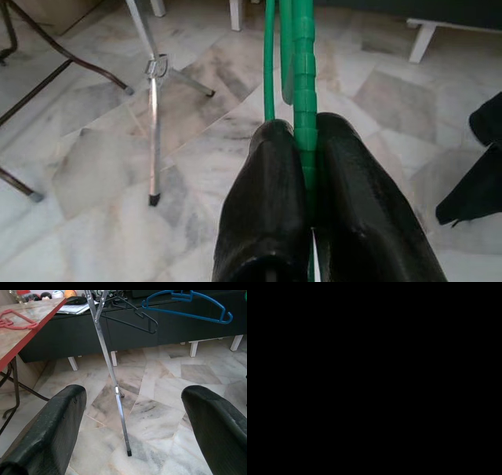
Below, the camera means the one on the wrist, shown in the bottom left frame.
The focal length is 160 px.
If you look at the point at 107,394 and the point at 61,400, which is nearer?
the point at 61,400

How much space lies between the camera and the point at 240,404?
103.2 centimetres

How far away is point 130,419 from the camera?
1.041 meters

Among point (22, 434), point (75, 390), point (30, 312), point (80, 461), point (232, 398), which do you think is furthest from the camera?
point (232, 398)

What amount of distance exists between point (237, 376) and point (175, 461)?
85.8 centimetres

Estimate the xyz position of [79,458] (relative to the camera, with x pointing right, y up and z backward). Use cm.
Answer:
(-25.8, -42.9, -88.8)

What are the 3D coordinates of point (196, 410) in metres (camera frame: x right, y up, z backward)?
(0.039, -0.015, -0.087)

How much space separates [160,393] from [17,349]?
93.9 cm

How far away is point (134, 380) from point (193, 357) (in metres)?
0.597

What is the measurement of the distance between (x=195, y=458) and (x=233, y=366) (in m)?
0.894

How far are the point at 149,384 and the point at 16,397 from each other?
91.0cm

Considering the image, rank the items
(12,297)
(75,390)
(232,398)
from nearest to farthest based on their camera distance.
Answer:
1. (75,390)
2. (232,398)
3. (12,297)

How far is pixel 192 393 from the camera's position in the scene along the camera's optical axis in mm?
89

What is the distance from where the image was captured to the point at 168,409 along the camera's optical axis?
1.066 meters

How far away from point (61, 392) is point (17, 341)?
48.6cm

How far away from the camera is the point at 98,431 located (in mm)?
995

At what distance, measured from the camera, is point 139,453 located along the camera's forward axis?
87.3 centimetres

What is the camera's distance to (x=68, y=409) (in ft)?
0.236

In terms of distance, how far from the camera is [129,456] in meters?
0.866

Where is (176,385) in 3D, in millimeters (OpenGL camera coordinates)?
(395, -27, -1219)

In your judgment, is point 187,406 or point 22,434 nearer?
point 22,434

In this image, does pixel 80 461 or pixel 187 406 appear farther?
pixel 80 461

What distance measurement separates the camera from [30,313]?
2.128 ft
